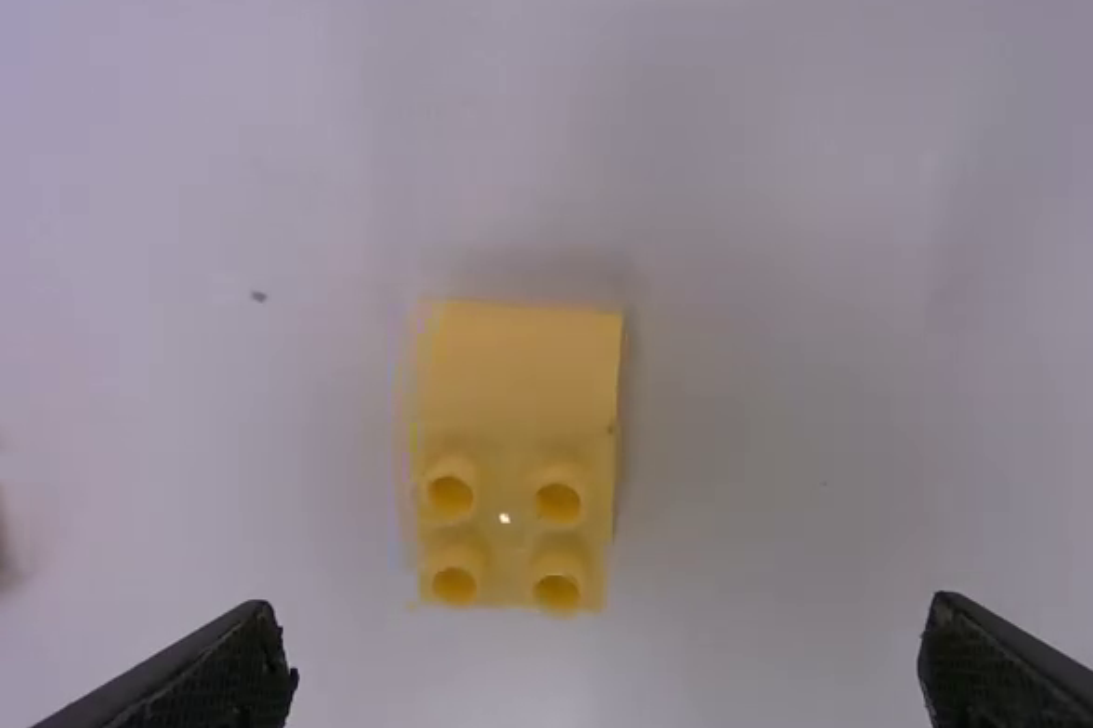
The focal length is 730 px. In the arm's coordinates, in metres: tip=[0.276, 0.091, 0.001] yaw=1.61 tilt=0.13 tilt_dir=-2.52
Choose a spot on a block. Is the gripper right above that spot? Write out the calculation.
Block: pixel (514, 457)
Going straight down, the gripper lands at: (612, 557)
Offset right in the picture ≈ -0.014 m
Offset up in the picture ≈ 0.017 m
Picture right, in the arm's axes = (cos(yaw), sin(yaw)) = (cos(1.61), sin(1.61)) = (-0.039, 0.999)
Picture up, in the arm's axes = (-sin(yaw), cos(yaw)) = (-0.999, -0.039)
Move = offset right * picture right + offset up * picture up = -0.014 * (-0.039, 0.999) + 0.017 * (-0.999, -0.039) = (-0.016, -0.015) m
New position = tip + move = (0.276, 0.091) + (-0.016, -0.015) = (0.260, 0.076) m
Length of the move = sqrt((-0.016)^2 + (-0.015)^2) = 0.022 m
Lined up (within 0.02 m)? 0.022 >= 0.02, so no
